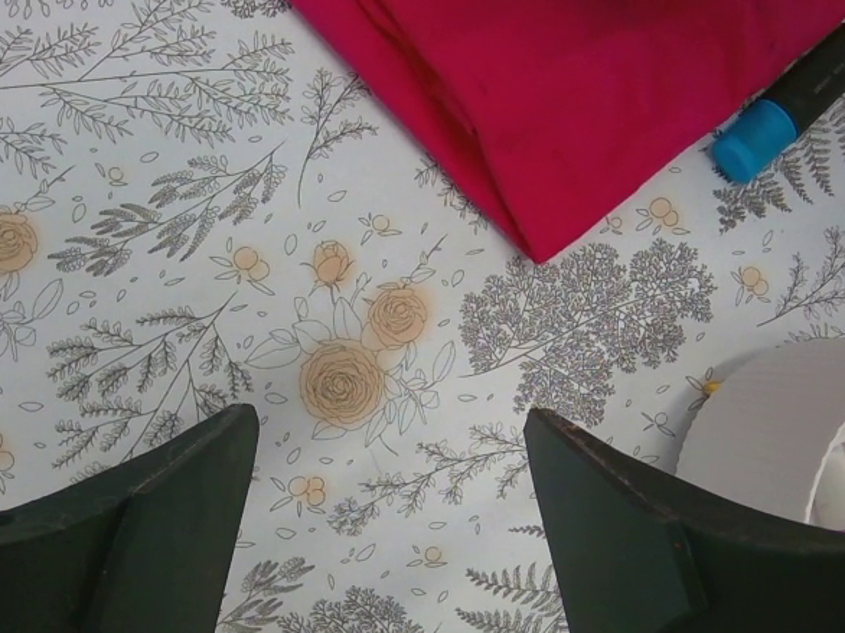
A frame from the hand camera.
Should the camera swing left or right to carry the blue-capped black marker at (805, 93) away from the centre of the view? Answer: Left.
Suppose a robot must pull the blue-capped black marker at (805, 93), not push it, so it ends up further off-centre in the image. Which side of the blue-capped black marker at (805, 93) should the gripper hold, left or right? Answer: Right.
